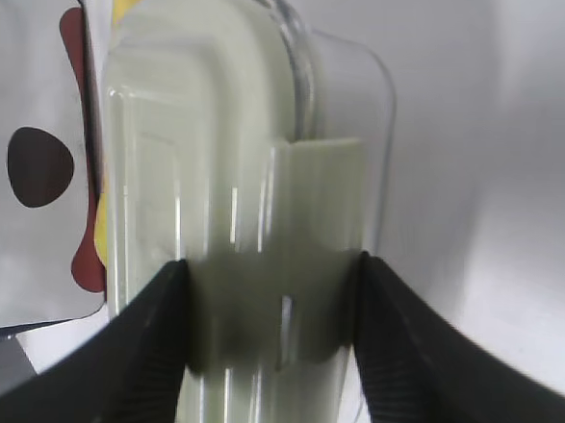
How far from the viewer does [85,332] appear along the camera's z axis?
1.415ft

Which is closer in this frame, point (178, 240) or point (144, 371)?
point (144, 371)

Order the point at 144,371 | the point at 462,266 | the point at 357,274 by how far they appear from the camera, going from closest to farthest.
the point at 144,371 < the point at 357,274 < the point at 462,266

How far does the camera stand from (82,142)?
0.331 meters

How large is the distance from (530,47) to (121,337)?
11.3 cm

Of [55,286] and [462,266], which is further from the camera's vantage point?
[55,286]

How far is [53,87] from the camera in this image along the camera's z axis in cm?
31.9

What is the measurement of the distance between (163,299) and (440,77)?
0.098 meters

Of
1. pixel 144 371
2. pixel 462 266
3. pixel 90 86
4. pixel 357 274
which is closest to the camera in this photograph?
pixel 144 371

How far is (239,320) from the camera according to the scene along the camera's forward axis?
106 millimetres

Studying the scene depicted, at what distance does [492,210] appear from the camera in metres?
0.131

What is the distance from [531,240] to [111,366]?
0.347ft

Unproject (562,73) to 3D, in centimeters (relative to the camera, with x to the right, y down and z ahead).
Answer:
(6.6, -3.3, 11.2)

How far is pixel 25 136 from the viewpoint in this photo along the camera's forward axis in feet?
1.019

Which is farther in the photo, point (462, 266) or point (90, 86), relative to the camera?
point (90, 86)

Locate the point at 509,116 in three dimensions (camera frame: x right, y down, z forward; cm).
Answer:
(5.9, -2.5, 12.4)

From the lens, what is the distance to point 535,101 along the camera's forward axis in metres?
0.118

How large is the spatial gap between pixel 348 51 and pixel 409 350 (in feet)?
0.348

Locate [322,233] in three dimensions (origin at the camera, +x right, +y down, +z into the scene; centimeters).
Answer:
(0.8, 0.5, 9.9)

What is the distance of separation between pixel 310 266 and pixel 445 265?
63 mm

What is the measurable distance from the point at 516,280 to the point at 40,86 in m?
0.309

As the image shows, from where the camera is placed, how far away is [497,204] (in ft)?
0.427

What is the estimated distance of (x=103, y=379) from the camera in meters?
0.071
